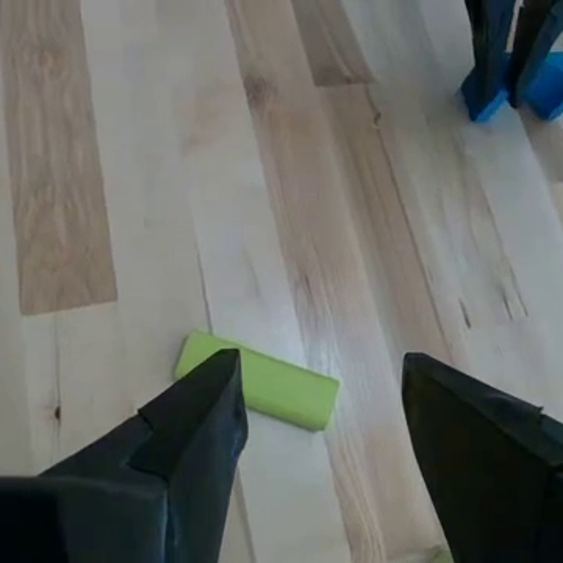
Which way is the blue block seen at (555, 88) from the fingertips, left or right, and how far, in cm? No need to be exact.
right by 16 centimetres
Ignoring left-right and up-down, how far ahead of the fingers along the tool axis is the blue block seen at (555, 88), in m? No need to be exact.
0.24 metres
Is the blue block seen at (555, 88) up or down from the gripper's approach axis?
up
